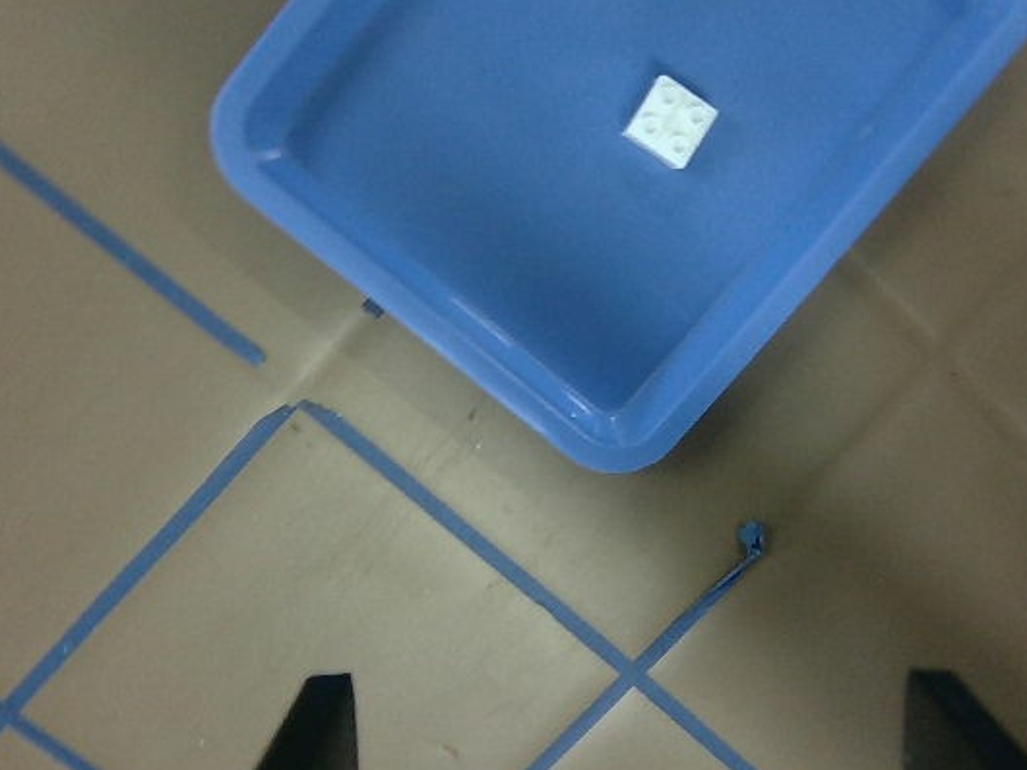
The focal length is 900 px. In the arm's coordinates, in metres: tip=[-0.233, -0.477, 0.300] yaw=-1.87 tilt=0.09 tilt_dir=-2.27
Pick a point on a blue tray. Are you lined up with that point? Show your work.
Blue tray: at (425, 121)
Spot straight below the gripper: (546, 390)
Gap right in the image: about -0.054 m
Gap up in the image: about 0.132 m
Image right, in the arm's axes = (cos(yaw), sin(yaw)) = (cos(-1.87), sin(-1.87)) = (-0.295, -0.956)
Image up, in the arm's axes = (-sin(yaw), cos(yaw)) = (0.956, -0.295)
Move = gap right * image right + gap up * image up = -0.054 * (-0.295, -0.956) + 0.132 * (0.956, -0.295) = (0.142, 0.013) m
Goal = tip + move = (-0.233, -0.477) + (0.142, 0.013) = (-0.091, -0.464) m
Distance to move = sqrt(0.142^2 + 0.013^2) = 0.143 m
Lined up (within 0.02 m)? 0.143 >= 0.02, so no
